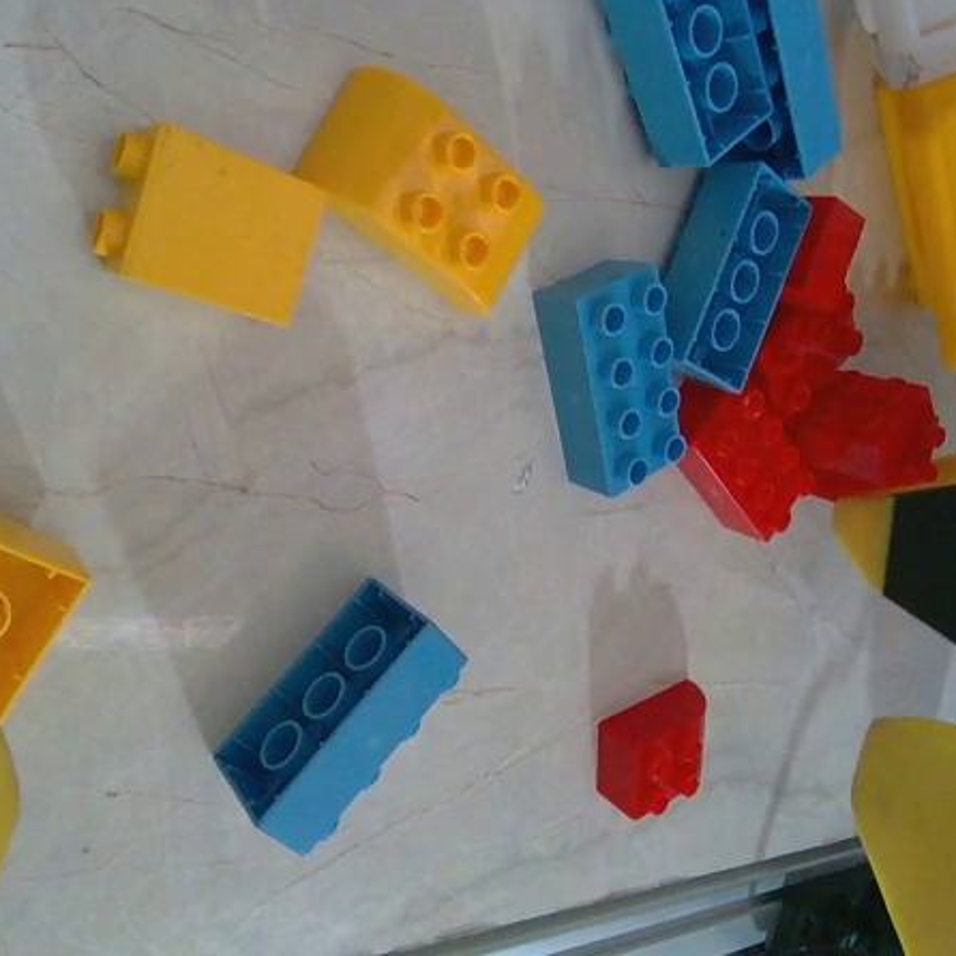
The gripper won't move. Which way, right or left in this image, does the blue brick at pixel <307, 751> have to travel to get in line with it? Return JSON.
Answer:
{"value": "right"}
Which direction in the image, down or up, should the white container at pixel <950, 1> be moved toward the blue brick at pixel <307, 751>? Return JSON.
Answer:
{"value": "down"}
with the yellow brick at pixel <217, 228> as reference, is the blue brick at pixel <307, 751> up or down in the image
Return JSON.
Answer:
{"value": "down"}
Relative position in the image: is the white container at pixel <950, 1> right or left of the yellow lego at pixel <404, 168>? Return JSON.
Answer:
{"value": "right"}
Looking at the image, are the gripper's fingertips to the left or to the right of the yellow brick at pixel <217, 228>? Return JSON.
Answer:
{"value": "right"}
To get to the blue brick at pixel <307, 751>, does the yellow lego at pixel <404, 168> need to travel up or down in the frame? Return JSON.
Answer:
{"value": "down"}
